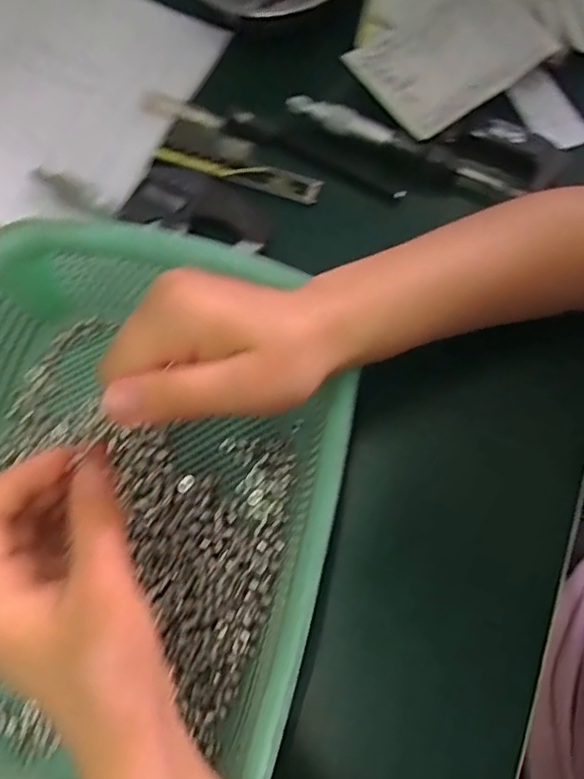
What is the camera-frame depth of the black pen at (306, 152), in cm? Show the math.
Opposite edges: (226, 116), (405, 191)
True span across the view ≈ 13.5 cm
Apparent span = √((405 − 226)² + (191 − 116)²) = 194 px
Focal length ≈ 600 px
Depth = focal length × true span / apparent span = 600 × 13.5 / 194 = 41.8 cm
